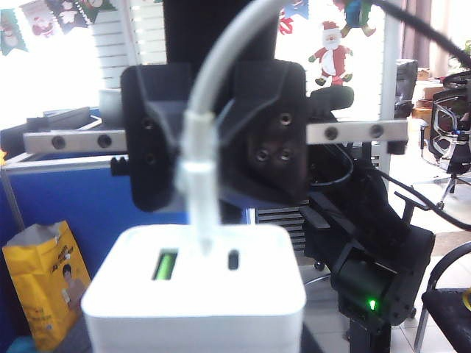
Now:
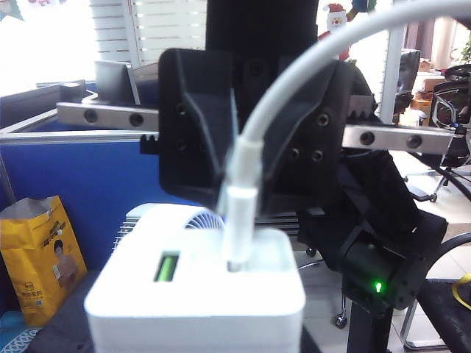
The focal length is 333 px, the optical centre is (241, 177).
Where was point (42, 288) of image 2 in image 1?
[52, 313]
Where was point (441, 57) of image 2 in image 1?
[440, 66]
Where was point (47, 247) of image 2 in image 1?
[56, 272]
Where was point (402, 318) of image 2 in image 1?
[415, 330]
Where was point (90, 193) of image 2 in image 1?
[96, 217]
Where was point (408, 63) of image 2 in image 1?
[406, 73]
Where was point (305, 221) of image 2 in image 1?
[311, 234]
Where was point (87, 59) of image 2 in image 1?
[91, 86]
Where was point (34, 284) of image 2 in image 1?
[44, 309]
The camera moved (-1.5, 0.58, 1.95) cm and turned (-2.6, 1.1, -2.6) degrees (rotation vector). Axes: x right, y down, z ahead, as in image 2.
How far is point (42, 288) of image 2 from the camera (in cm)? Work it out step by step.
Same point in image 1: (52, 313)
Lens distortion: small
Corrected for the turn = (52, 313) rotated by (2.6, -1.1, 2.6) degrees = (41, 288)
Disparity in x = 41 - 42 = -1 px, too small to triangulate
Depth by eye ≈ 76.1 cm
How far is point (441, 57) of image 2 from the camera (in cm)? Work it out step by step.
Same point in image 1: (440, 66)
Lens distortion: small
Corrected for the turn = (440, 66) rotated by (2.6, -1.1, 2.6) degrees = (440, 59)
Disparity in y = 59 - 57 = 2 px, too small to triangulate
Depth by eye ≈ 305.0 cm
